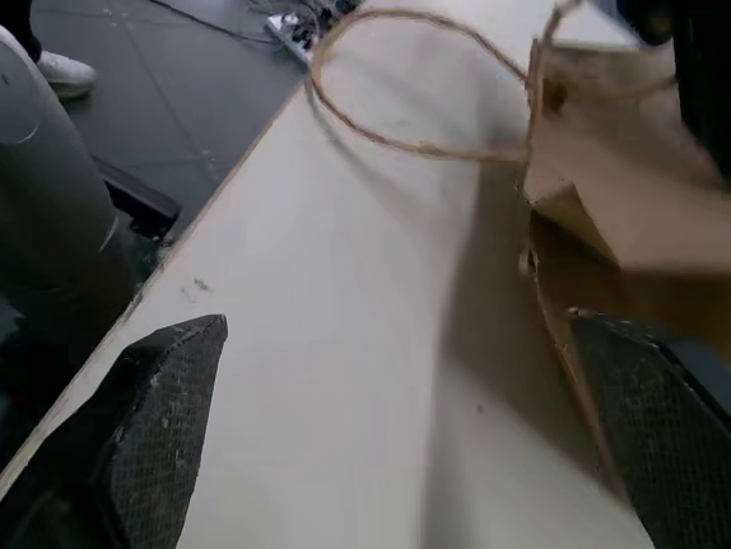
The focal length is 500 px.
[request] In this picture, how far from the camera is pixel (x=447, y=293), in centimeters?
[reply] approx. 17.4cm
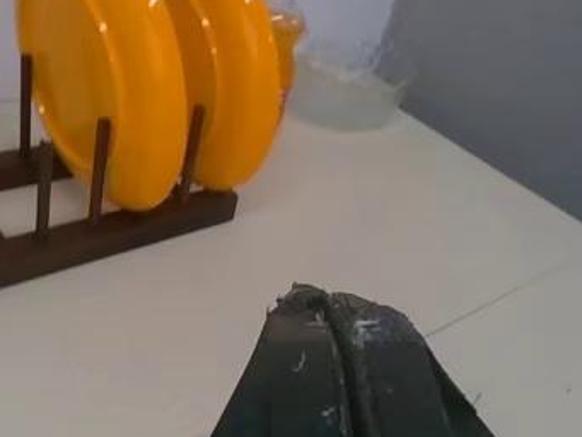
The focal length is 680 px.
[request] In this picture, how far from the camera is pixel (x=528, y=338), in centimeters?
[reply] approx. 47.3cm
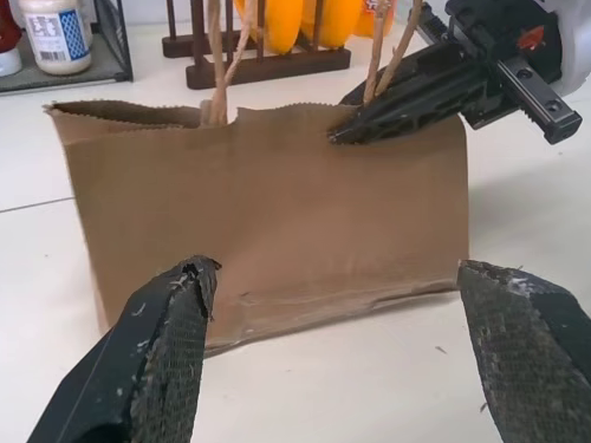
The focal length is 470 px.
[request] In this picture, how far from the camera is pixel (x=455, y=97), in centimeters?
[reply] approx. 22.1cm
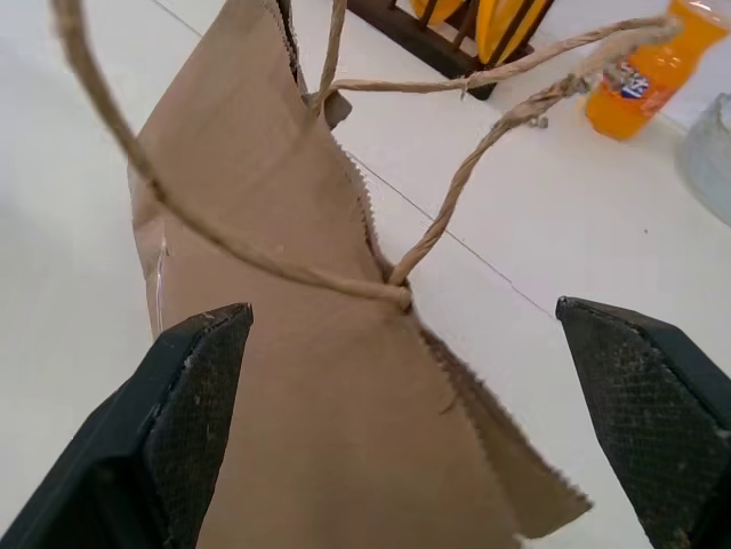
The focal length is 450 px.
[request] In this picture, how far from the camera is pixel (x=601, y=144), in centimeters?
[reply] approx. 43.8cm
